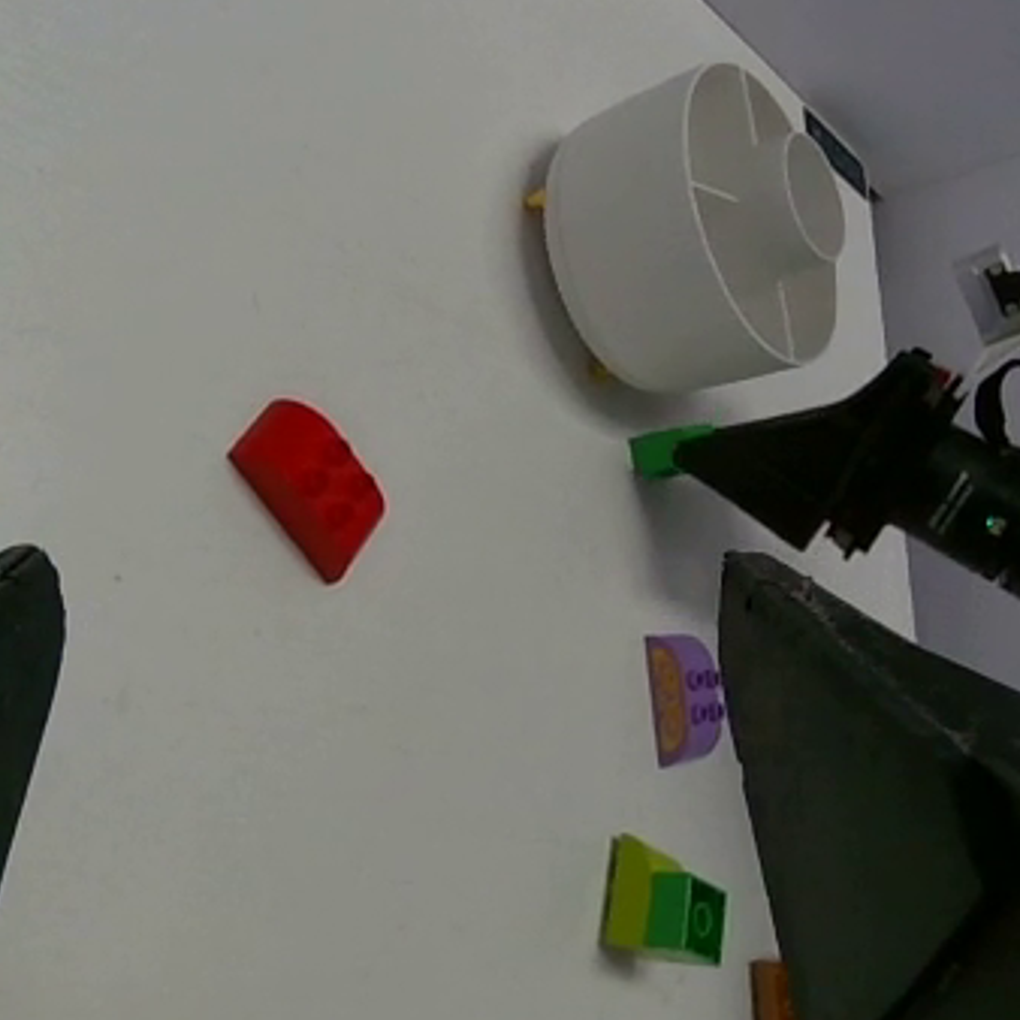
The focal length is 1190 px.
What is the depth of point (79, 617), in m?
0.358
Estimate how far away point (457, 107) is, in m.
0.552
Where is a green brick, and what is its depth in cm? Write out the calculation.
Position in the image: (686, 906)
Opposite edges: (681, 958), (690, 877)
Size in pixels = √((690 - 681)² + (958 - 877)²) = 81 px
Real size ≈ 3.3 cm
Distance = focal length · real size / size in pixels = 1190 · 3.3 / 81 = 48.5 cm
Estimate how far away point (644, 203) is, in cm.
51.6
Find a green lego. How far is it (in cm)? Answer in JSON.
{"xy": [653, 454], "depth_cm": 60.0}
